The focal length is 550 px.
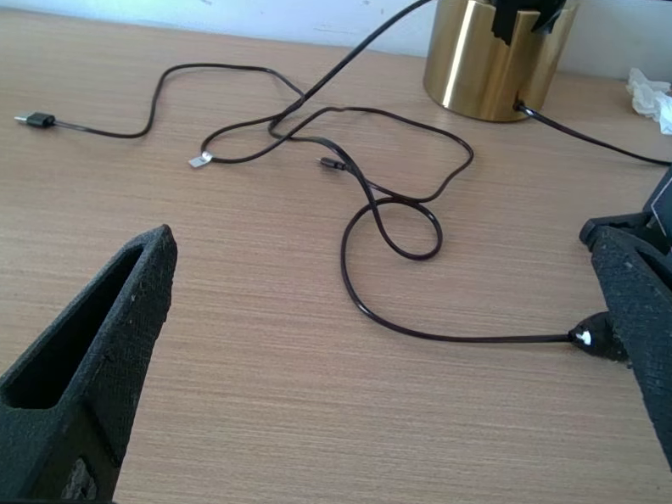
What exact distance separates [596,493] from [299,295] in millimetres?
199

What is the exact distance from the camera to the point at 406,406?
302 mm

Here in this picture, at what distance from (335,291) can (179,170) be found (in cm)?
16.2

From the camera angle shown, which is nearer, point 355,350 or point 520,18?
point 355,350

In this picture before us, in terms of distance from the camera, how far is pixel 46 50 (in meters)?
0.52

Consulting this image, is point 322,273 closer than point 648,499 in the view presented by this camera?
No

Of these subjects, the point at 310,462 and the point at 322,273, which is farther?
the point at 322,273

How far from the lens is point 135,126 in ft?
1.48

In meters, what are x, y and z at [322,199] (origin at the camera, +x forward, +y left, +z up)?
(0.411, 0.010, 0.039)

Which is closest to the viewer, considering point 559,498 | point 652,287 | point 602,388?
point 652,287

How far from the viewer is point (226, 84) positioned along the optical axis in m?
0.51

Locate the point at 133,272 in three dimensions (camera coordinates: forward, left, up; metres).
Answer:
(0.098, 0.036, -0.004)

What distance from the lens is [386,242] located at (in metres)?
0.39

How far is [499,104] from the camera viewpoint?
1.590 ft

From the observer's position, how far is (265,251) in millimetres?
372

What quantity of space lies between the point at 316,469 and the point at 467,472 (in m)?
0.08

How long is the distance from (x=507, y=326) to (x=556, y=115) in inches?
10.32

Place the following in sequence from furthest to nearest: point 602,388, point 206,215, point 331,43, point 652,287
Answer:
point 331,43 > point 206,215 > point 602,388 > point 652,287

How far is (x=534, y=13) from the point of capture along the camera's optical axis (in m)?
0.42

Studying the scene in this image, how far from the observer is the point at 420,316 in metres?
0.35

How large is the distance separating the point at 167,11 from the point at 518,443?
513 mm

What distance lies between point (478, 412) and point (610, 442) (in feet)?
0.24

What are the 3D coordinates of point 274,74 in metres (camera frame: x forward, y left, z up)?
(0.522, 0.058, 0.169)
